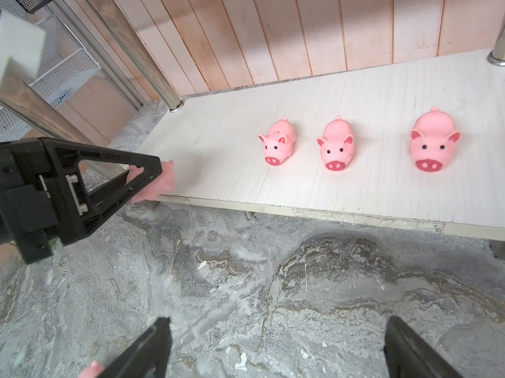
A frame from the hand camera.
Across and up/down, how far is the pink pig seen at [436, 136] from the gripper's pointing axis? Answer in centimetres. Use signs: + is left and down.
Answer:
[-11.9, -4.2]
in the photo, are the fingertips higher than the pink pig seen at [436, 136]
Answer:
no
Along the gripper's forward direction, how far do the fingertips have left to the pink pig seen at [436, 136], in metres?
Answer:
0.123
